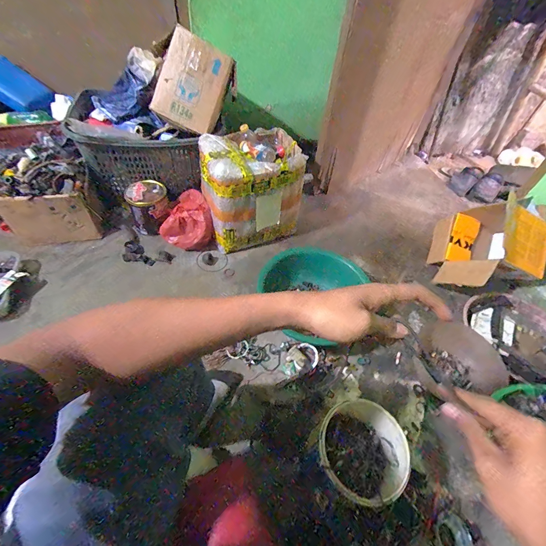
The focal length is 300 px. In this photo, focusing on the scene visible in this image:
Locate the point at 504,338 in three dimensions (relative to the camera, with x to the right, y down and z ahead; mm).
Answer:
(753, 213, 968)

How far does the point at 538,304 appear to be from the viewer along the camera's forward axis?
3.473ft

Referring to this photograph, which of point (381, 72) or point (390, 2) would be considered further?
point (381, 72)

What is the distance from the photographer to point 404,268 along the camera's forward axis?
118.6 centimetres

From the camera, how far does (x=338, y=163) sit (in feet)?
4.466

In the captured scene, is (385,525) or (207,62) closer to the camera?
(385,525)

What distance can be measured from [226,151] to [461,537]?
116.8 centimetres

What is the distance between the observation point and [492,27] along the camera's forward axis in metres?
1.353

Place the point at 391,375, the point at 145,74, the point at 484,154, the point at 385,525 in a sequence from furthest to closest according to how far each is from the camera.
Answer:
the point at 484,154
the point at 145,74
the point at 391,375
the point at 385,525

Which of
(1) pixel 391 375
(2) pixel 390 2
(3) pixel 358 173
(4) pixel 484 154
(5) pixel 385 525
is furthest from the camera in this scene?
(4) pixel 484 154

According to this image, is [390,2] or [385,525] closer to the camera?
[385,525]

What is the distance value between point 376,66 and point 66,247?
1339mm

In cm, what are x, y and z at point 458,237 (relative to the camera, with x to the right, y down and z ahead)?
(68.6, -13.1, 110.0)

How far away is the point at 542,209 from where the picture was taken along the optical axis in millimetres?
1020

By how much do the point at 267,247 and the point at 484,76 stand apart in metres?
1.475

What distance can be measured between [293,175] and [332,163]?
0.436 m

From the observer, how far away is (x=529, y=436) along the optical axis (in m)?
0.241

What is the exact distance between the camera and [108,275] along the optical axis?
1066 mm

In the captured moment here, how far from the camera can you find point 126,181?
3.685 ft

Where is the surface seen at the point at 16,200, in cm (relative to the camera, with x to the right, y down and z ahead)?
(-82.0, -23.3, 94.9)

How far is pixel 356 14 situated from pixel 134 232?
108.4 cm

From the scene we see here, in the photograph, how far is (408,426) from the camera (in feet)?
2.627

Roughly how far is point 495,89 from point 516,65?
12.0 centimetres
